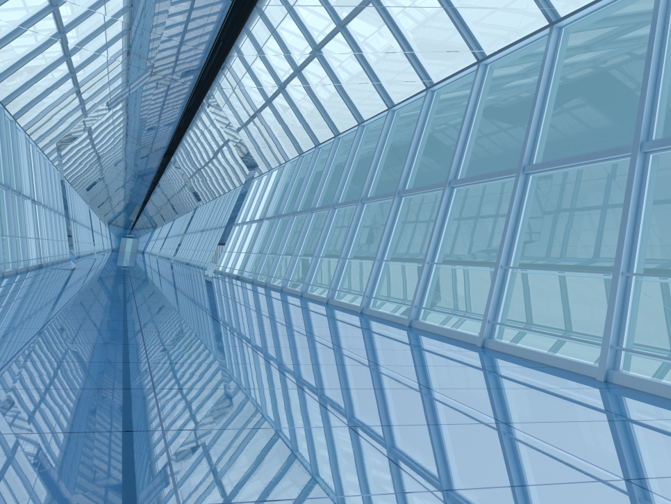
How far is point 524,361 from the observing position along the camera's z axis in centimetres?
674

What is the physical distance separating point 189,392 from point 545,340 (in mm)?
41907

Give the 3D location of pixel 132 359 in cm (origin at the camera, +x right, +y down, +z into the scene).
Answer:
(-166, 83, 529)

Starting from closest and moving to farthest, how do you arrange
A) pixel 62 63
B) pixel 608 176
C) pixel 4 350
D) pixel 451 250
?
1. pixel 4 350
2. pixel 62 63
3. pixel 451 250
4. pixel 608 176

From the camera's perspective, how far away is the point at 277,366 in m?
5.44

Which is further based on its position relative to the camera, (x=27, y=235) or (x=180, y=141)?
(x=27, y=235)

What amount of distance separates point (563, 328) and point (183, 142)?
1400 inches

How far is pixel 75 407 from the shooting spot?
3.71 meters

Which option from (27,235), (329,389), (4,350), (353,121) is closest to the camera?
(329,389)

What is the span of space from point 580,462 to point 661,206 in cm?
5156

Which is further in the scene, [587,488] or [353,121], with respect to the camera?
[353,121]

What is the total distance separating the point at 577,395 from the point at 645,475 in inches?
74.6

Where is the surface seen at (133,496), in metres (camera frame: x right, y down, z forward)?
(-0.75, 0.86, 2.55)

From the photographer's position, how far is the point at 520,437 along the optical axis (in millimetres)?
3747

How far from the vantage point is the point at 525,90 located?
44377mm

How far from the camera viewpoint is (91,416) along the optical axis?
140 inches

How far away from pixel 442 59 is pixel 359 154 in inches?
1006

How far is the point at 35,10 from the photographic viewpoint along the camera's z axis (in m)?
7.93

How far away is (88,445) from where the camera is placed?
3082 mm

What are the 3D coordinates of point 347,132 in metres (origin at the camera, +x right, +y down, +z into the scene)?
(0.35, -3.36, 16.82)

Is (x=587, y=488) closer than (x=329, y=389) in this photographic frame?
Yes

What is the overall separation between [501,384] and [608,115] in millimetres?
48352

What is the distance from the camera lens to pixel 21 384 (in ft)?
13.7
